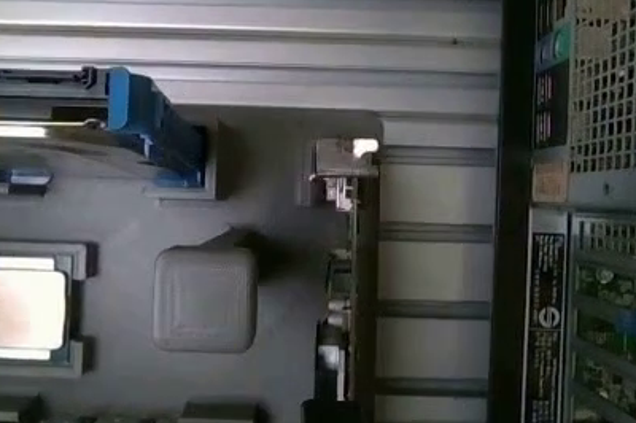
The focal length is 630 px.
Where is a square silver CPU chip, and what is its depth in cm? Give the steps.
Location: (21, 302)
Edge pixels: (23, 269), (23, 358)
Apparent size = 358 - 269 = 89 px
Actual size ≈ 4.3 cm
Distance from the camera = focal length * actual size / apparent size = 630 * 4.3 / 89 = 30.4 cm
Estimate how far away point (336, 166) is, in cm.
19.7
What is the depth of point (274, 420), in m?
0.312
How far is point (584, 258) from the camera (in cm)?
29.0
